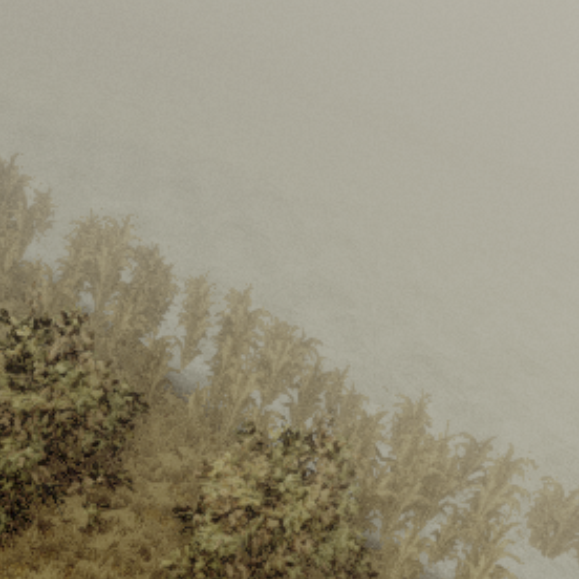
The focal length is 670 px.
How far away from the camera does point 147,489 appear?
10.4m

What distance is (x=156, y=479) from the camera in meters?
11.2

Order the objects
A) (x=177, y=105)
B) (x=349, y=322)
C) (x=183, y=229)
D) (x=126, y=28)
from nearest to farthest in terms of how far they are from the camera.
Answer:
(x=349, y=322) < (x=183, y=229) < (x=177, y=105) < (x=126, y=28)

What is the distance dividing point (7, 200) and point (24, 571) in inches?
484

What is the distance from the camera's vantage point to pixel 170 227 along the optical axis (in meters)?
24.8

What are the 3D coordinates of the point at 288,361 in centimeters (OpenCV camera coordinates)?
(-4, 164, 1455)

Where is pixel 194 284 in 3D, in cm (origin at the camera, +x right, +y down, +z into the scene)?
(-241, -3, 1702)

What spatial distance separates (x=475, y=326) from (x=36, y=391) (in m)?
19.8

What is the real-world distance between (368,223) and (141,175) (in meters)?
11.8

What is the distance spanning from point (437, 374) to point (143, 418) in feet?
34.1

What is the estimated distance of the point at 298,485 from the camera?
8245 millimetres

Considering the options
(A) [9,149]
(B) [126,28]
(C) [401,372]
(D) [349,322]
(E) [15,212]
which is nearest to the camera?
(E) [15,212]

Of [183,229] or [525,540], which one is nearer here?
[525,540]

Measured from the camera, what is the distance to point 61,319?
9621 mm

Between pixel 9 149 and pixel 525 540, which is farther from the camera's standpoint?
pixel 9 149

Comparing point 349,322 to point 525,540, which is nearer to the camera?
point 525,540

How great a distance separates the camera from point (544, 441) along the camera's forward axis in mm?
18180
